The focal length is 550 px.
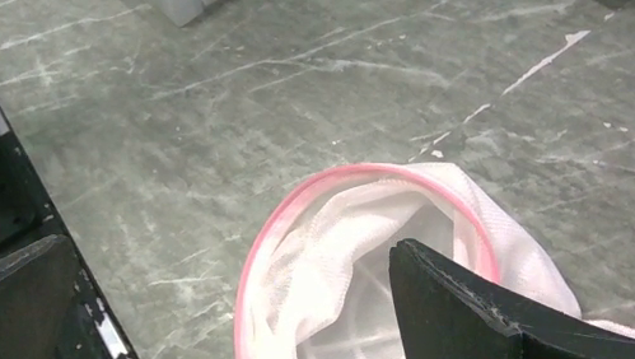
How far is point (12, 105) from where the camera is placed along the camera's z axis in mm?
491

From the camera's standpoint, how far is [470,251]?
0.999 ft

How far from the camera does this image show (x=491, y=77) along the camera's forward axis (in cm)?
45.7

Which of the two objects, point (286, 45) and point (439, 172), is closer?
point (439, 172)

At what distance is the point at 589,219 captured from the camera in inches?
14.98

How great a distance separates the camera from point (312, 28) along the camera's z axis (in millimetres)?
508

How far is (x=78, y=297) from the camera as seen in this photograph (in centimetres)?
37.4

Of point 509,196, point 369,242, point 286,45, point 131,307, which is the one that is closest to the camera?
point 369,242

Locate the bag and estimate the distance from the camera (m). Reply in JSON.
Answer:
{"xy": [365, 311], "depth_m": 0.354}

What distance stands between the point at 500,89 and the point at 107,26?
37.7 centimetres

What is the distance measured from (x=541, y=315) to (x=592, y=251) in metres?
0.307

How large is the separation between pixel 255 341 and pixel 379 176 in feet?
0.390

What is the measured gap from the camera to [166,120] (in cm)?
46.2

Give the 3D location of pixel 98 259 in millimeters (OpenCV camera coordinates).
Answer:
(-162, 59, 391)

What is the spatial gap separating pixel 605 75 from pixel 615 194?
4.27 inches

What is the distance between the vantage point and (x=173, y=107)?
469mm

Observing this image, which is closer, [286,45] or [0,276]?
[0,276]

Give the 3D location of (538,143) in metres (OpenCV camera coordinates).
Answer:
(0.158, -0.026, 0.418)
